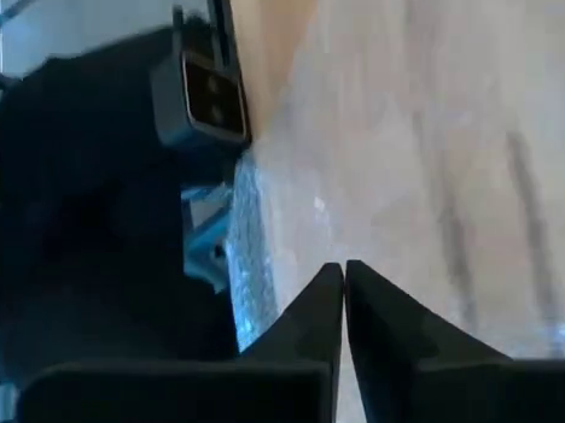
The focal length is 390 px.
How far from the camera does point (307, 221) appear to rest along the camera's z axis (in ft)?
0.709

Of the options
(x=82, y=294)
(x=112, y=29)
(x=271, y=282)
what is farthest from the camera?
(x=112, y=29)

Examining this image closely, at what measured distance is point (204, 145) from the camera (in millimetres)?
215

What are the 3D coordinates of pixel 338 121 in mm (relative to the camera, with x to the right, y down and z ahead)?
(31, -49, 210)

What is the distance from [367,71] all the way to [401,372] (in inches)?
6.88

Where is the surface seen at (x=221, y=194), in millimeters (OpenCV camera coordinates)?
(-38, -11, 254)

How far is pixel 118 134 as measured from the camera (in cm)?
52.1

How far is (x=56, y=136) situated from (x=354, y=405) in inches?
21.03

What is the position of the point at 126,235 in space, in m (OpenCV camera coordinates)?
(-0.198, 0.031, 0.515)

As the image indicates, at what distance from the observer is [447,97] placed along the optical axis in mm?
179

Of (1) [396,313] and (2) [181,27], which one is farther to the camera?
(2) [181,27]

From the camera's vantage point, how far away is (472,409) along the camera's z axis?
4.1cm

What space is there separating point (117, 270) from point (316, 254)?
359mm

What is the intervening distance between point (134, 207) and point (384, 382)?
1.624ft

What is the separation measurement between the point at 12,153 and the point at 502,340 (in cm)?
62.4

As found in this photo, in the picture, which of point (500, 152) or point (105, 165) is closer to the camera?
point (500, 152)

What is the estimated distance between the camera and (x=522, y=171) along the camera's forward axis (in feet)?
0.522

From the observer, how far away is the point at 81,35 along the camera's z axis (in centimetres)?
167.4

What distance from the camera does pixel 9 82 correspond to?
0.680 meters

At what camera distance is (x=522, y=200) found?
158mm

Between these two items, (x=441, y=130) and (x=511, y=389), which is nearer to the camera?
(x=511, y=389)

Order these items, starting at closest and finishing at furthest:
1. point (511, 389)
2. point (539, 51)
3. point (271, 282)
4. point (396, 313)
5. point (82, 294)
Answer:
point (511, 389) → point (396, 313) → point (539, 51) → point (271, 282) → point (82, 294)

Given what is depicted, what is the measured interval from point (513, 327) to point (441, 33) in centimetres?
13.9
